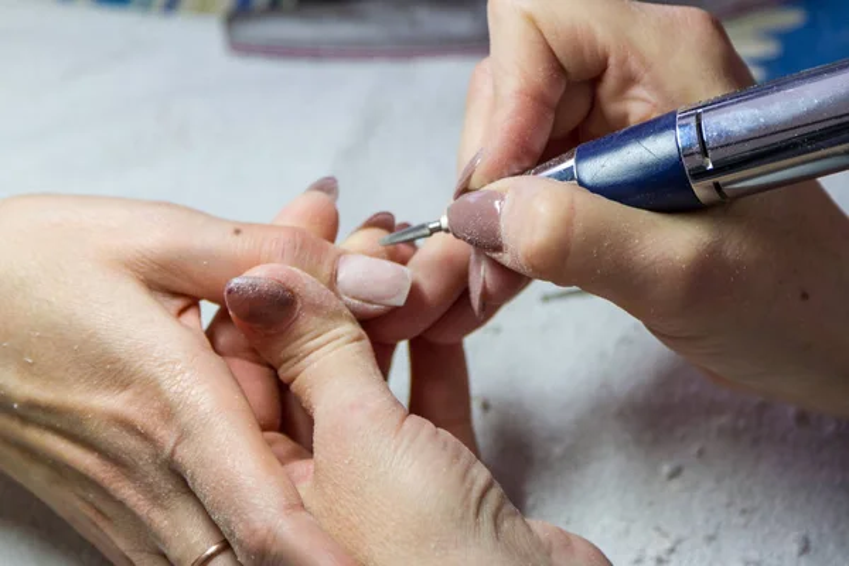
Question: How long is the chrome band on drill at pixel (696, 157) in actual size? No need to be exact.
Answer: 2 cm

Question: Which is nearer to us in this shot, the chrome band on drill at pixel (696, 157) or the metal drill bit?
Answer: the chrome band on drill

